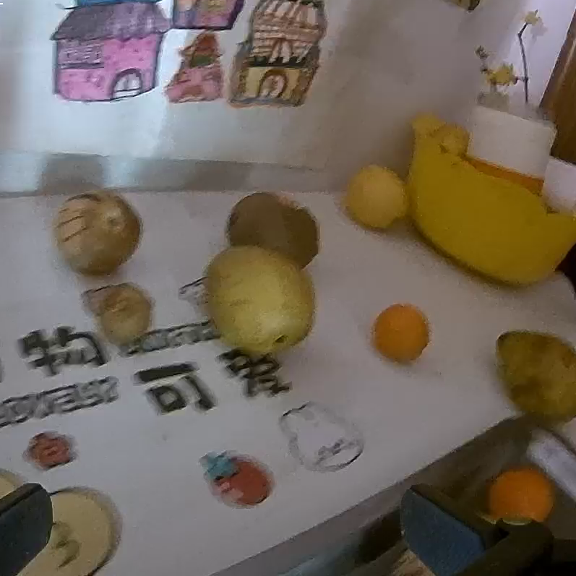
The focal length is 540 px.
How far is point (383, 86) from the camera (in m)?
0.450
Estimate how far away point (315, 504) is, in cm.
22.5
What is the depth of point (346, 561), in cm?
20.0
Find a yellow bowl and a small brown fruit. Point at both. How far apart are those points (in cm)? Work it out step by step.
Yellow bowl: at (478, 217), depth ≈ 41.0 cm
Small brown fruit: at (97, 227), depth ≈ 28.9 cm
Gap across the image ≈ 28.8 cm
Depth gap = 41.0 − 28.9 = 12.1 cm
Straight-line distance = √(gap across the image² + depth gap²) = √(28.8² + 12.1²) = 31.2 cm
